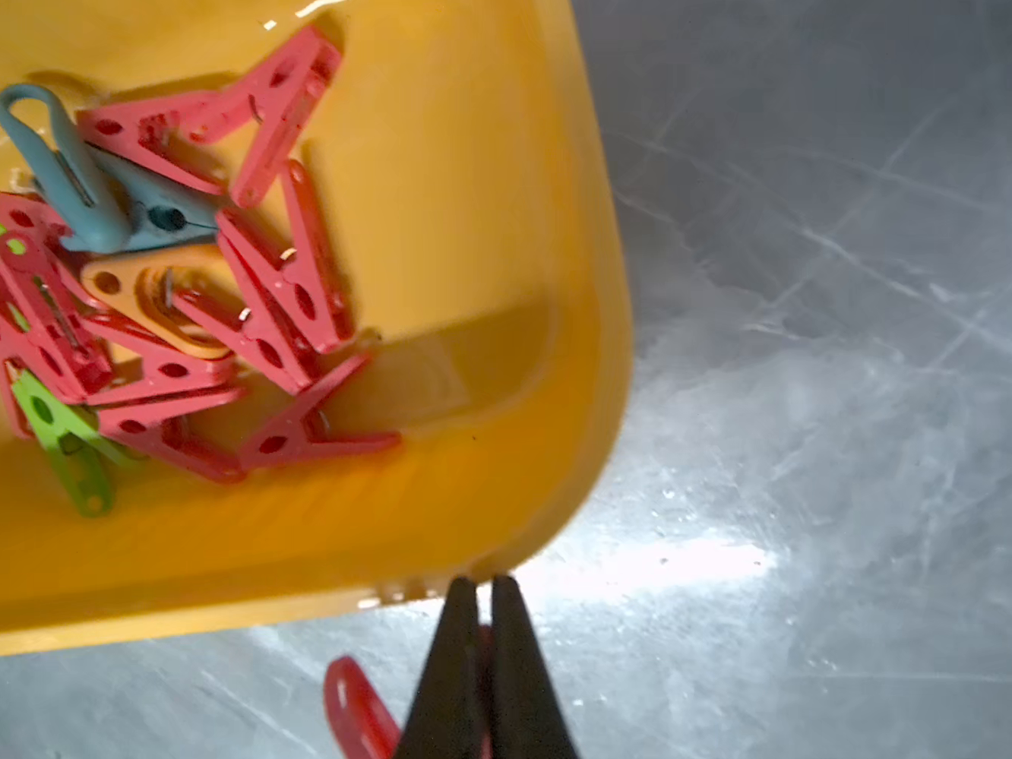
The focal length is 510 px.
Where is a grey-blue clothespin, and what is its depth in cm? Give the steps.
Position in the image: (75, 187)
Opposite edges: (18, 84), (107, 252)
Span in the image = √((107 - 18)² + (252 - 84)²) = 190 px
Actual span ≈ 5.5 cm
Distance from the camera = focal length × actual span / span in the image = 510 × 5.5 / 190 = 14.8 cm
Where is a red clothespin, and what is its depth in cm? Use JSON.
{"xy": [298, 273], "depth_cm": 16.3}
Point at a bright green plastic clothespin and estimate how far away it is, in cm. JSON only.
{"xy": [64, 431], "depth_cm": 18.4}
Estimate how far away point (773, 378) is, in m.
0.149
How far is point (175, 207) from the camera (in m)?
0.164
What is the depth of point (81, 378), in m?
0.178
